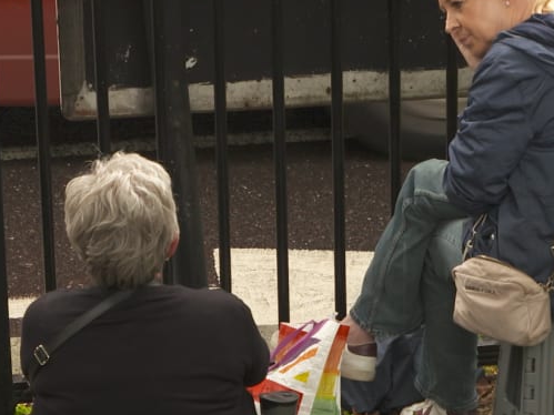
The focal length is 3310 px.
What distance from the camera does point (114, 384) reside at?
753 cm

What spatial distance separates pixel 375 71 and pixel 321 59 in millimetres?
183

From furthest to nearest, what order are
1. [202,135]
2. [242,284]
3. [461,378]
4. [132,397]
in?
[202,135]
[242,284]
[461,378]
[132,397]

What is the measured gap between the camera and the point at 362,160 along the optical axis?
17.3m

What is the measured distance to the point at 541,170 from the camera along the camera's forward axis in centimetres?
808

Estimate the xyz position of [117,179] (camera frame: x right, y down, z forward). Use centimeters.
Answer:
(-37, -7, 770)

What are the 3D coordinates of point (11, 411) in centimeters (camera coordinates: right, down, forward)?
(-78, 60, 972)

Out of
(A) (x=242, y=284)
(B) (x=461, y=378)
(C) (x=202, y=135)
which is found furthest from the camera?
(C) (x=202, y=135)

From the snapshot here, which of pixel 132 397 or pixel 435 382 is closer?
pixel 132 397

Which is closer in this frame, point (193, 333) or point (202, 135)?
point (193, 333)

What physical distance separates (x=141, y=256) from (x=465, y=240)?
131cm

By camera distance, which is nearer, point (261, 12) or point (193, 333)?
point (193, 333)

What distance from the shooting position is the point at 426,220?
8817 millimetres

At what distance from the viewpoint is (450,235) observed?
8.85 metres

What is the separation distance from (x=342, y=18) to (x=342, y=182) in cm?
54

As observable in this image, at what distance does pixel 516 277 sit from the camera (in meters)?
8.09

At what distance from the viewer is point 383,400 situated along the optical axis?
9.74 meters

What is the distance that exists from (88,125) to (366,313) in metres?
10.2

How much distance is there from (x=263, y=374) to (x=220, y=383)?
0.26 metres

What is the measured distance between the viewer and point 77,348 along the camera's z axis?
25.0 feet

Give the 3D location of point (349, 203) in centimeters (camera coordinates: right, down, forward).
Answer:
(34, -2, 1570)

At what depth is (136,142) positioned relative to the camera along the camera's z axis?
18468mm

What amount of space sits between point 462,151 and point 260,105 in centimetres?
190
